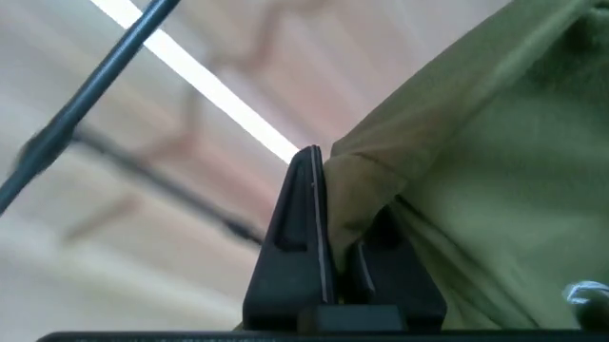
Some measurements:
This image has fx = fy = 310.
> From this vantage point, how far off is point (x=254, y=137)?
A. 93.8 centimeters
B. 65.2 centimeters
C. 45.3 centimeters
B
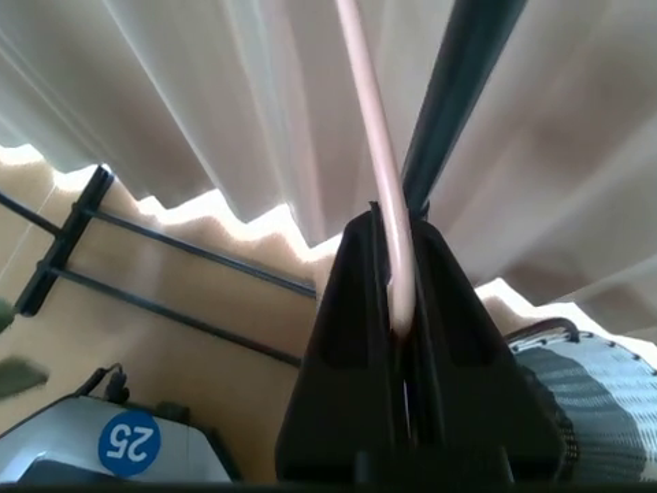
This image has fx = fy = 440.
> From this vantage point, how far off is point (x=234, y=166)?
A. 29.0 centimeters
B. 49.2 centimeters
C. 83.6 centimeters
C
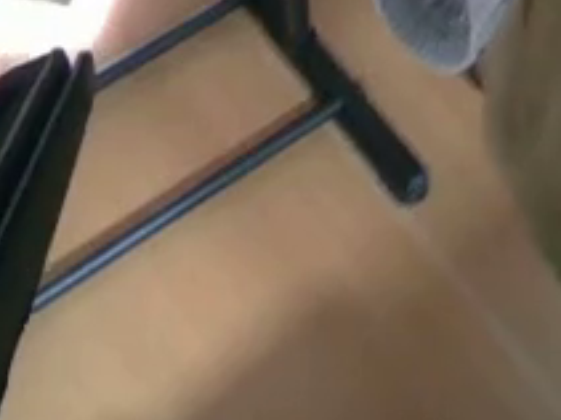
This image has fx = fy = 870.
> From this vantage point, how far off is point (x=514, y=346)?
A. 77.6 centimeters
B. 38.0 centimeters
A
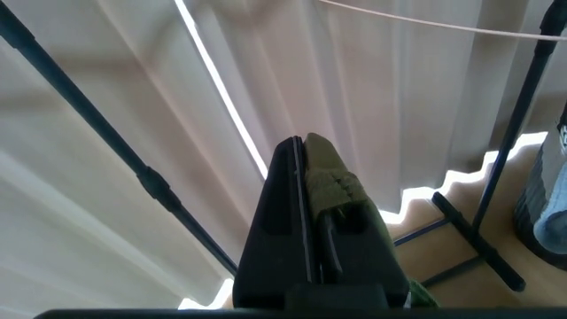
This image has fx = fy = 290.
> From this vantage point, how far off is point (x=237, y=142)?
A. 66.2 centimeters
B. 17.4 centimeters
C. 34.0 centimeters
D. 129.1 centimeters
A
